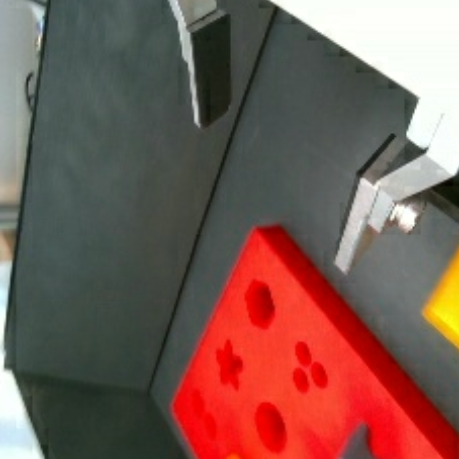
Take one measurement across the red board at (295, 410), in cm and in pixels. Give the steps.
Physical span ≈ 17.5 cm
Edges: (241, 457), (377, 341)
Span in pixels = √((377 - 241)² + (457 - 341)²) = 179 px
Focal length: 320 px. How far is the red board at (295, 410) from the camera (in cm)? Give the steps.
Distance from the camera = focal length × physical span / span in pixels = 320 × 17.5 / 179 = 31.3 cm
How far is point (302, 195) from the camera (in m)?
0.344
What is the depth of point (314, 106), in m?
0.331
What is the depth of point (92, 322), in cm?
45.3
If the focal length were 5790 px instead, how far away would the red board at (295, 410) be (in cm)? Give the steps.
Distance from the camera = focal length × physical span / span in pixels = 5790 × 17.5 / 179 = 566.1 cm
